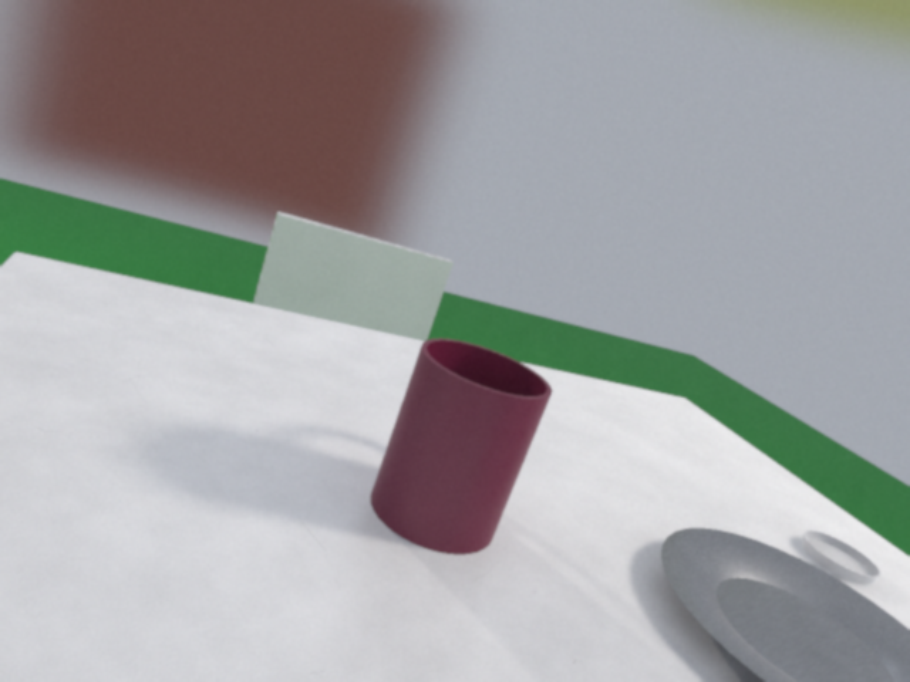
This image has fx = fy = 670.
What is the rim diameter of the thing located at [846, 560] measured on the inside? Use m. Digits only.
0.056

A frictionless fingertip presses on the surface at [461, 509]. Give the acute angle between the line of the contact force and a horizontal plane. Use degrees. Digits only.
0

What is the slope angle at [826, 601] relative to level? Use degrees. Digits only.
21

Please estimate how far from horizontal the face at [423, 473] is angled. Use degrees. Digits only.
90

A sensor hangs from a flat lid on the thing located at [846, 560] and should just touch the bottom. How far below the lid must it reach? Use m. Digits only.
0.007

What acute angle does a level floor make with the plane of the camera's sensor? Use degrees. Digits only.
75

